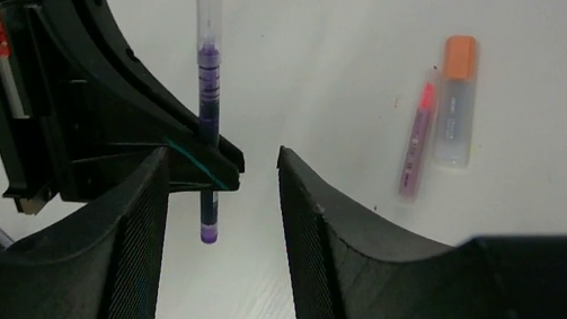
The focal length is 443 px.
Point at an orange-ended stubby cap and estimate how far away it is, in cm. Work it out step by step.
Position in the image: (460, 57)
Opposite edges: (445, 57), (474, 57)
Size in the image = 474 - 445 = 29 px
Actual size ≈ 2.3 cm
Distance from the camera = focal length × actual size / size in the image = 443 × 2.3 / 29 = 35.1 cm
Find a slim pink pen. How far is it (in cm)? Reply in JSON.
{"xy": [416, 145], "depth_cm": 35.9}
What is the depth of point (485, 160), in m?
0.343
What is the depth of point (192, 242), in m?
0.411
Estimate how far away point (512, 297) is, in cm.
3.3
